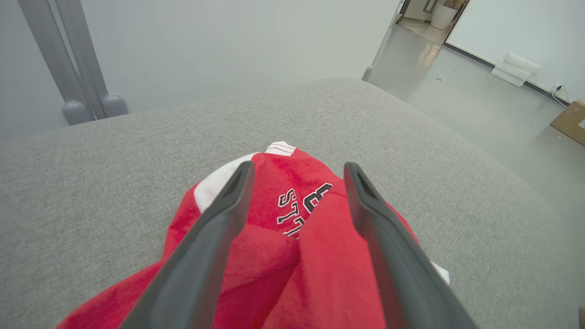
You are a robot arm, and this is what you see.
Estimate depth: the garment near (x=315, y=256).
4.7 inches

i need the depth for the spot at pixel (x=463, y=176)
12.0 inches

Is the spot at pixel (x=313, y=280) nearer to the camera than the spot at pixel (x=86, y=160), or the other way round?
The spot at pixel (x=313, y=280)

300 inches: is the spot at pixel (x=430, y=46) farther than that from the camera? Write 1 for yes and 0 for no.
0

